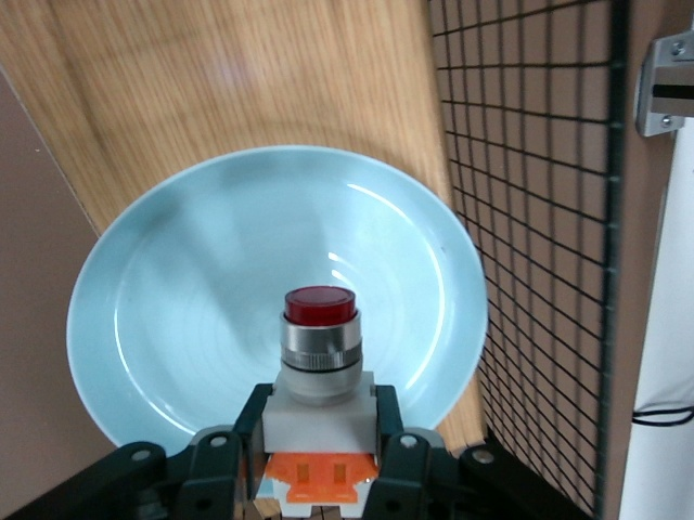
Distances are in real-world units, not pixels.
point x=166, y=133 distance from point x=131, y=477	12.0 cm
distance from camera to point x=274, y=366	21.3 cm
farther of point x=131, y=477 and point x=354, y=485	point x=354, y=485
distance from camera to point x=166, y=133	16.2 cm
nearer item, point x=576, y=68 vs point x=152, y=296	point x=576, y=68
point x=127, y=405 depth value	19.0 cm
